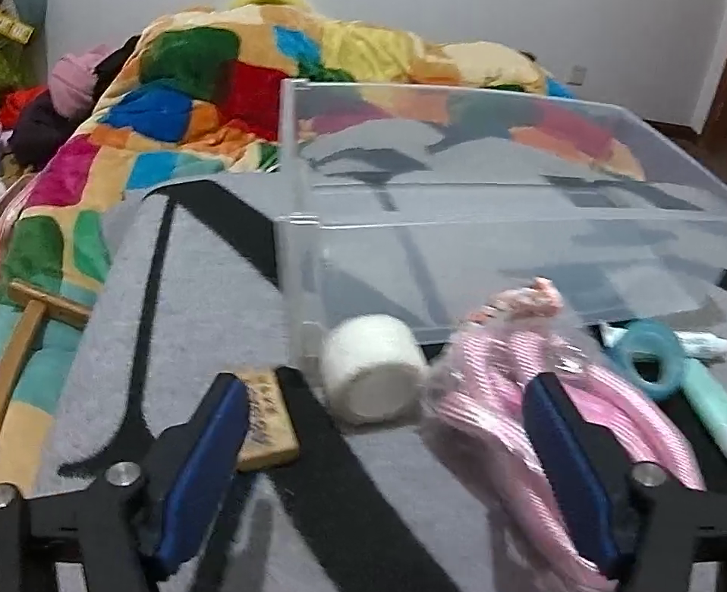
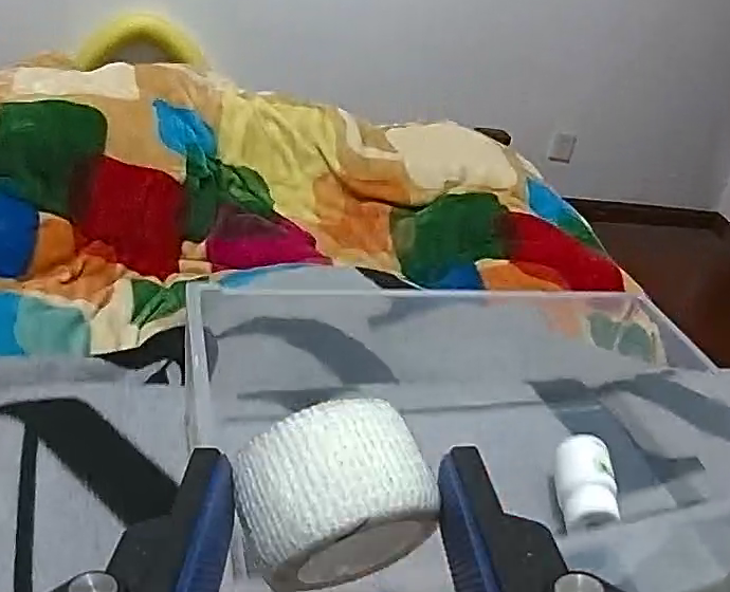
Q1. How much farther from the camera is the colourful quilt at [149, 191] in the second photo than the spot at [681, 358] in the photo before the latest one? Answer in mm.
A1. 505 millimeters

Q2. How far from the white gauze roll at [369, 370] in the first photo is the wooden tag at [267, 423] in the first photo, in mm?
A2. 44 millimeters

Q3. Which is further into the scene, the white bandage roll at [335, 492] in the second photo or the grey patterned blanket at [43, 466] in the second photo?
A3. the grey patterned blanket

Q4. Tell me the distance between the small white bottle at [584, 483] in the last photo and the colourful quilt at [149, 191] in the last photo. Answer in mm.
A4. 566 millimeters

